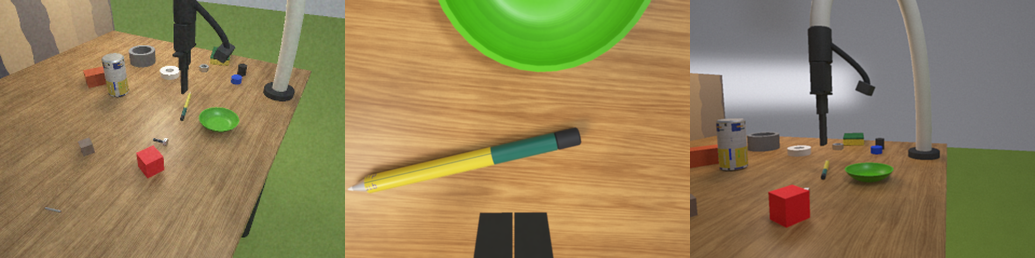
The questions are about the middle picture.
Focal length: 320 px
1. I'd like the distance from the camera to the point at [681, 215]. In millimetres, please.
230 millimetres.
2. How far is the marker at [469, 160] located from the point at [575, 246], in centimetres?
10.7 centimetres.
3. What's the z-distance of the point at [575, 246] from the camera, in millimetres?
236 millimetres.
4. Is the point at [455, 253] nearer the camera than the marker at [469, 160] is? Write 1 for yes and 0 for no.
0
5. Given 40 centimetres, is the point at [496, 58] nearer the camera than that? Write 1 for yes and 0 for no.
1
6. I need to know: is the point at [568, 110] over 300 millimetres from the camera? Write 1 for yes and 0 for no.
0
